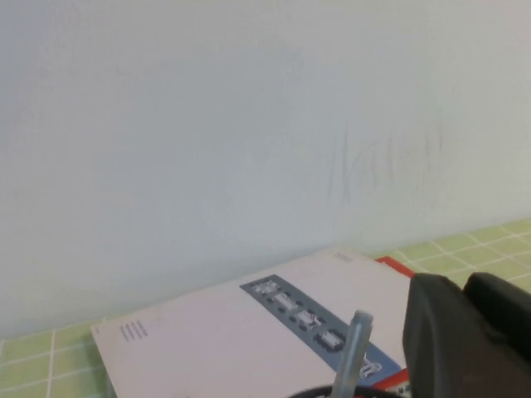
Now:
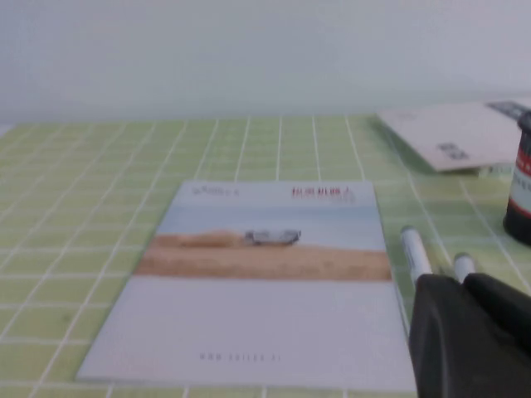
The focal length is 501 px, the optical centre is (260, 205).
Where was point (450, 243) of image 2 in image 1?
out of view
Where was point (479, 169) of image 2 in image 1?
out of view
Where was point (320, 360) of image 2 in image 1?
out of view
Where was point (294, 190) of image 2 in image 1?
out of view
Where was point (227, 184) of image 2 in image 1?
out of view
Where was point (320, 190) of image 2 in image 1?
out of view
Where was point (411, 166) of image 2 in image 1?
out of view
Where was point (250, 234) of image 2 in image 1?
out of view
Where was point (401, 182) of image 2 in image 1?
out of view
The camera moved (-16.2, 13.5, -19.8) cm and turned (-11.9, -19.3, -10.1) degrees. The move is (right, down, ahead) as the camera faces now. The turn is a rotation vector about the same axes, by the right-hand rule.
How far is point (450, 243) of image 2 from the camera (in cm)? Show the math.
Match in image 1: out of view, so can't triangulate
Depth ~ 43.6 cm
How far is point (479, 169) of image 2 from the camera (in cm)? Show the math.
Match in image 1: out of view, so can't triangulate
Depth ~ 54.1 cm
